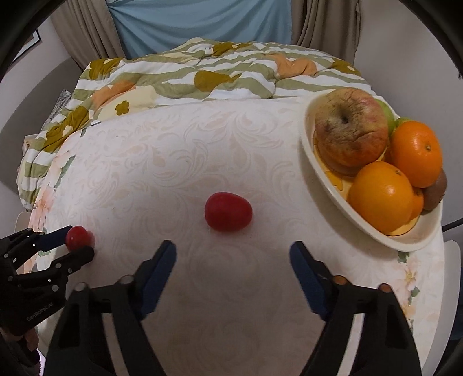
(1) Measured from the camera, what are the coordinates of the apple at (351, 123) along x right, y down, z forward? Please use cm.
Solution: (9.1, -5.7, 10.5)
